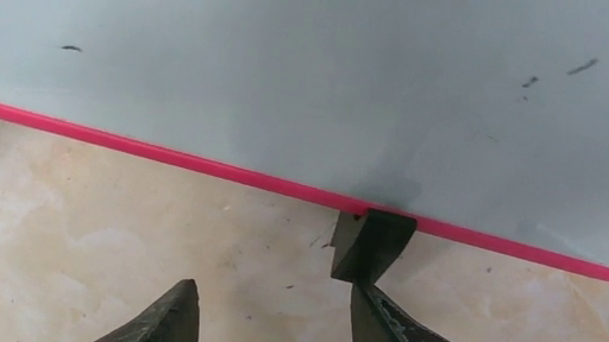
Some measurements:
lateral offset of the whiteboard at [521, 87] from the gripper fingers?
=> 0.046 m to the right
